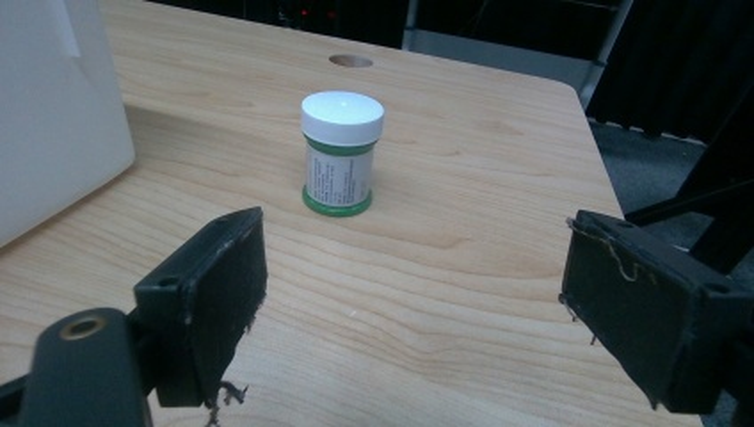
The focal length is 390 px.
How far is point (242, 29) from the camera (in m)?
0.495
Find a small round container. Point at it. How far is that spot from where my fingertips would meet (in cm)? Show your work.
Where the fingertips would meet: at (406, 235), depth ≈ 11.2 cm
Small round container: at (342, 114), depth ≈ 18.2 cm
Forward = object depth - fingertip depth = 18.2 - 11.2 = 7.0 cm
Right of the fingertips ≈ -2.5 cm
Down from the fingertips ≈ -5.3 cm
Straight-line distance = √(forward² + right² + down²) = √(7.0² + (-2.5)² + (-5.3)²) = 9.1 cm
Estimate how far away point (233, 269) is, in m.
0.078
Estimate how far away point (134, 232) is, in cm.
17.9
